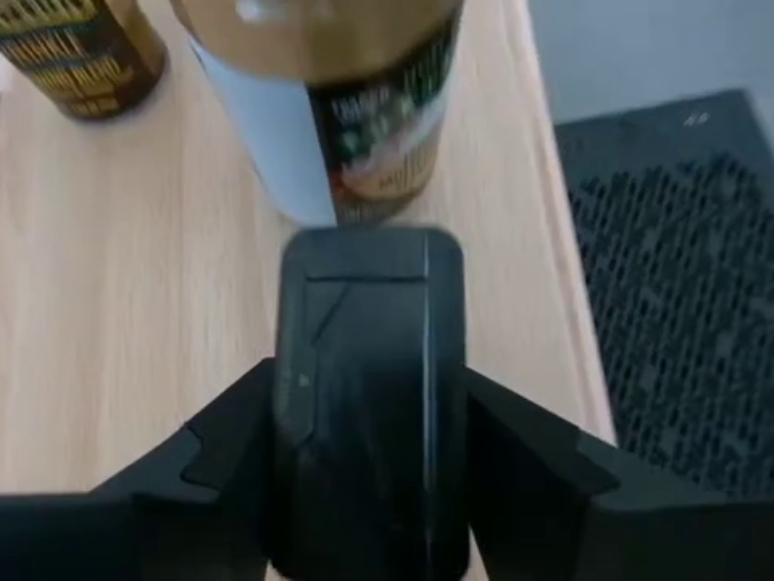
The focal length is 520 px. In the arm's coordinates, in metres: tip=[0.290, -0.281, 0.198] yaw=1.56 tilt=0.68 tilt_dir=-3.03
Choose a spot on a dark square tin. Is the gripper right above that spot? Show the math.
Dark square tin: pixel (371, 323)
Spot straight below the gripper: (365, 383)
Offset right in the image: about 0.002 m
Offset up in the image: about 0.005 m
Image right, in the arm's axes = (cos(yaw), sin(yaw)) = (cos(1.56), sin(1.56)) = (0.011, 1.000)
Image up, in the arm's axes = (-sin(yaw), cos(yaw)) = (-1.000, 0.011)
Move = offset right * image right + offset up * image up = 0.002 * (0.011, 1.000) + 0.005 * (-1.000, 0.011) = (-0.005, 0.002) m
Target = tip + move = (0.290, -0.281) + (-0.005, 0.002) = (0.285, -0.279) m
Length of the move = sqrt((-0.005)^2 + 0.002^2) = 0.005 m
Lined up (within 0.02 m)? 0.005 < 0.02, so yes
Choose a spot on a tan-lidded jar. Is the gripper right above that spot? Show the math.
Tan-lidded jar: pixel (345, 97)
Spot straight below the gripper: (365, 383)
Offset right in the image: about -0.003 m
Offset up in the image: about 0.049 m
Image right, in the arm's axes = (cos(yaw), sin(yaw)) = (cos(1.56), sin(1.56)) = (0.011, 1.000)
Image up, in the arm's axes = (-sin(yaw), cos(yaw)) = (-1.000, 0.011)
Move = offset right * image right + offset up * image up = -0.003 * (0.011, 1.000) + 0.049 * (-1.000, 0.011) = (-0.049, -0.002) m
Target = tip + move = (0.290, -0.281) + (-0.049, -0.002) = (0.241, -0.283) m
Length of the move = sqrt((-0.049)^2 + (-0.002)^2) = 0.049 m
Lined up (within 0.02 m)? 0.049 >= 0.02, so no
